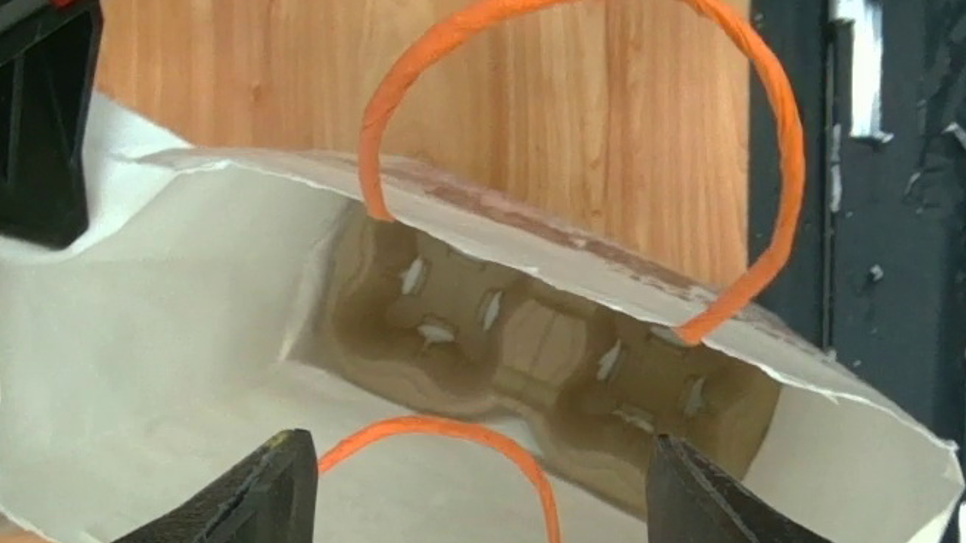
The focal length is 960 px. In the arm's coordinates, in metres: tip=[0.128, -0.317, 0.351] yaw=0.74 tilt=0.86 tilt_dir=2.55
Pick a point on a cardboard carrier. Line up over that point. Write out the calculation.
Cardboard carrier: pixel (62, 349)
Going straight down, the gripper lands at: (665, 347)
Error right in the picture ≈ -0.151 m
Error up in the picture ≈ 0.009 m
Picture right, in the arm's axes = (cos(yaw), sin(yaw)) = (cos(0.74), sin(0.74)) = (0.738, 0.674)
Picture up, in the arm's axes = (-sin(yaw), cos(yaw)) = (-0.674, 0.738)
Move = error right * picture right + error up * picture up = -0.151 * (0.738, 0.674) + 0.009 * (-0.674, 0.738) = (-0.118, -0.095) m
New position = tip + move = (0.128, -0.317) + (-0.118, -0.095) = (0.010, -0.412) m
Length of the move = sqrt((-0.118)^2 + (-0.095)^2) = 0.151 m
Lined up to begin with (within 0.02 m)? 0.151 >= 0.02, so no
